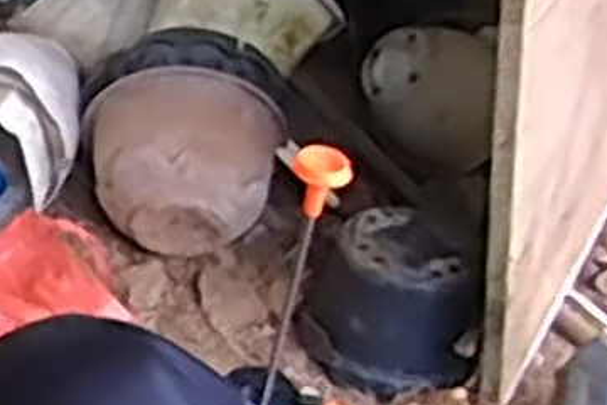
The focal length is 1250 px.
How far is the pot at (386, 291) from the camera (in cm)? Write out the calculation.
Edges: (386, 205), (386, 400)
Physical size ≈ 18.3 cm
Size in the image = 400 − 205 = 195 px
Depth = focal length × physical size / size in the image = 1250 × 18.3 / 195 = 117.3 cm
